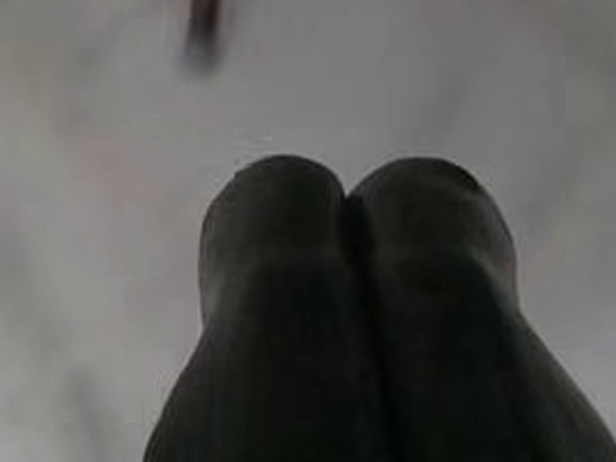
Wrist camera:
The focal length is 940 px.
Query: At what distance from the camera does pixel (463, 145) appear? Tell me briefly.
Result: Pixel (463, 145) has a depth from the camera of 0.658 meters.
Query: what's the real distance pixel (536, 173) to pixel (334, 401)
Tell me briefly.
Result: Between pixel (536, 173) and pixel (334, 401), the distance is 0.615 meters.
Query: Quick check: how far is pixel (42, 136) from pixel (463, 145)? Tell me briefly.
Result: Straight-line distance, pixel (42, 136) to pixel (463, 145): 0.295 meters.
